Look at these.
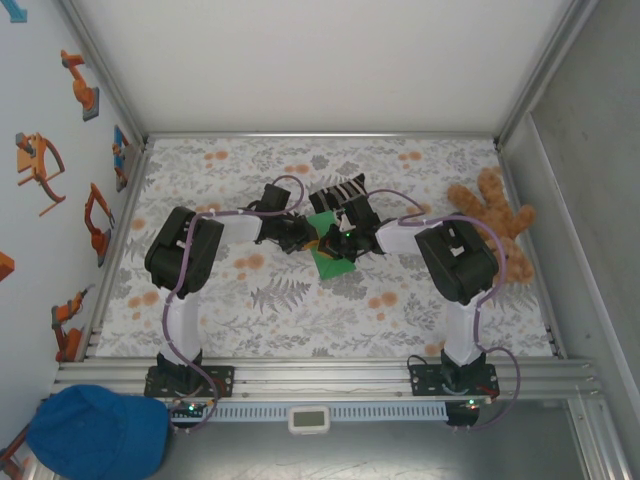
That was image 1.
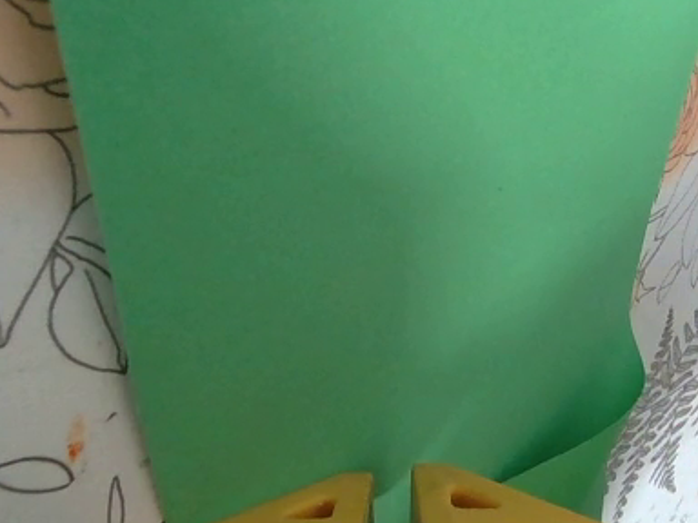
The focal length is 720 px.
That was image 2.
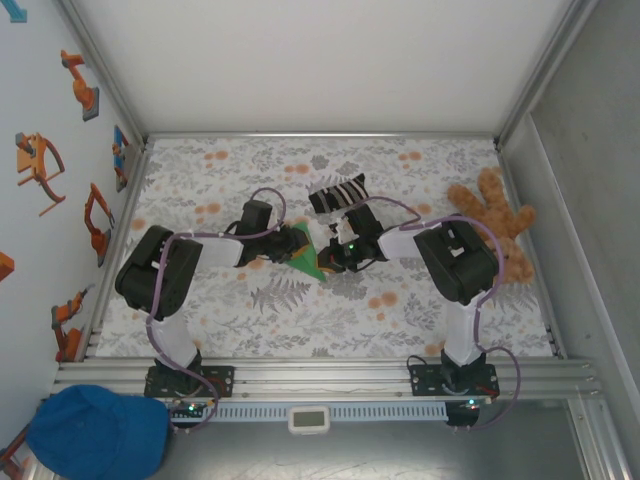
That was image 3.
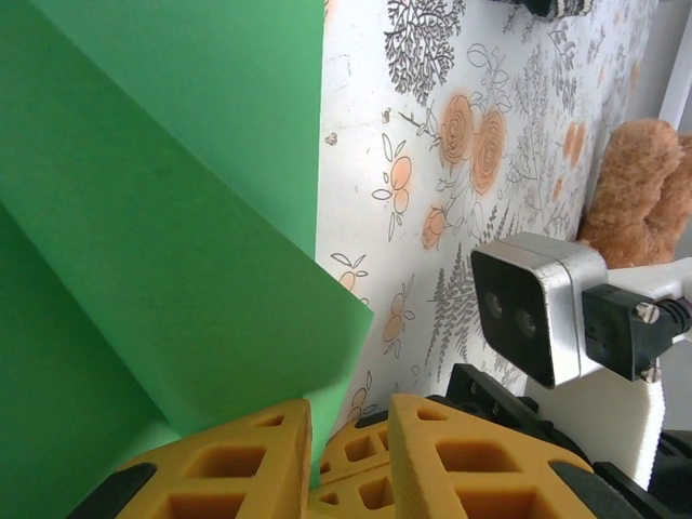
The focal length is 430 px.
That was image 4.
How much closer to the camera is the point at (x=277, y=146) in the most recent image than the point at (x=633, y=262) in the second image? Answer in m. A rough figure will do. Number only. 0.03
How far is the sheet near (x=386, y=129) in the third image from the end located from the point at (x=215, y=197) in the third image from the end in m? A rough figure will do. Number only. 0.02
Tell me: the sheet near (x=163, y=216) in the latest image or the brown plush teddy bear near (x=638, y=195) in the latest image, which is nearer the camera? sheet
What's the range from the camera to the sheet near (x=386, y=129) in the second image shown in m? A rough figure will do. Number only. 0.07
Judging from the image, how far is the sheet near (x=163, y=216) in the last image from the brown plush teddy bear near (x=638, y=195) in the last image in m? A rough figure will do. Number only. 0.48
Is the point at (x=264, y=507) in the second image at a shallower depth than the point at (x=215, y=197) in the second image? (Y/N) N
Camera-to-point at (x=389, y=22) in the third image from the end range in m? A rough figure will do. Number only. 0.07
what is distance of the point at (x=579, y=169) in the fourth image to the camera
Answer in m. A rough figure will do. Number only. 0.40
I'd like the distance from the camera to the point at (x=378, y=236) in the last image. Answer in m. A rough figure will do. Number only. 0.14
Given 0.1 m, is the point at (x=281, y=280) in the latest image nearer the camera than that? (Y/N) Y
